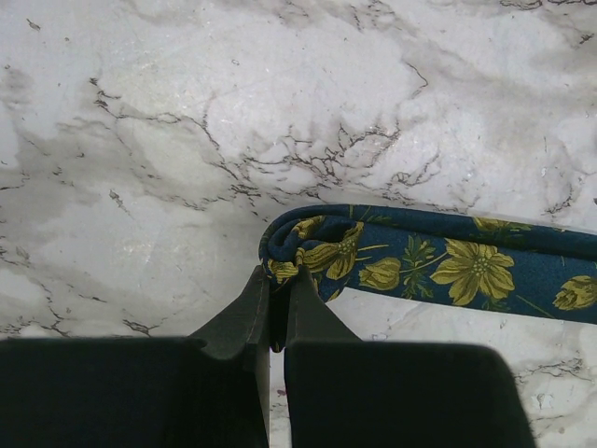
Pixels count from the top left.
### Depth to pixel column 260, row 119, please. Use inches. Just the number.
7

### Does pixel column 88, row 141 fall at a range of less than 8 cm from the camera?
No.

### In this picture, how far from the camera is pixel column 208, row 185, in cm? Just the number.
18

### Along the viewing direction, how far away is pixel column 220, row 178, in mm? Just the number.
180

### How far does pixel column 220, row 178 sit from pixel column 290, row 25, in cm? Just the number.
8

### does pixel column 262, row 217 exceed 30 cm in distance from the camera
No.

